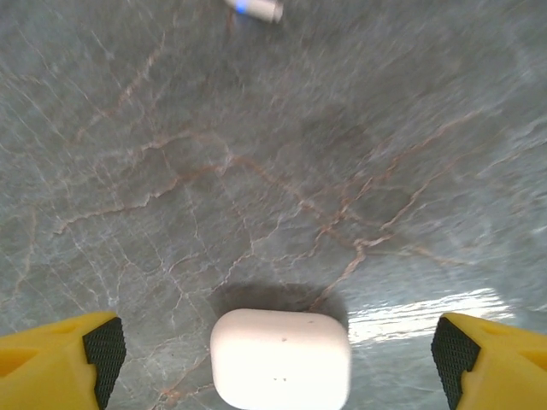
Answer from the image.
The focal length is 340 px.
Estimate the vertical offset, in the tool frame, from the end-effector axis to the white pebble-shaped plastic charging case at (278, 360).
44 millimetres down.

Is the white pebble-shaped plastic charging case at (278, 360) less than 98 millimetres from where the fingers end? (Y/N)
Y.

